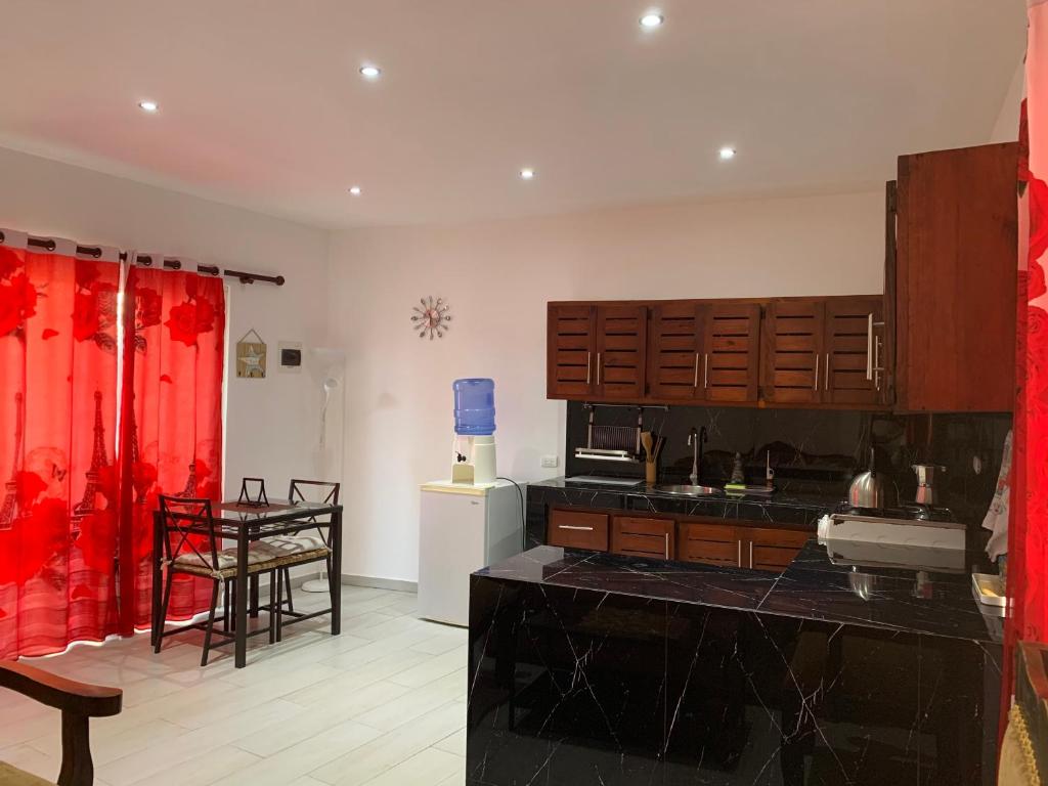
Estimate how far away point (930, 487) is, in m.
3.83
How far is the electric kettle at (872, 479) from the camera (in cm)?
370.3
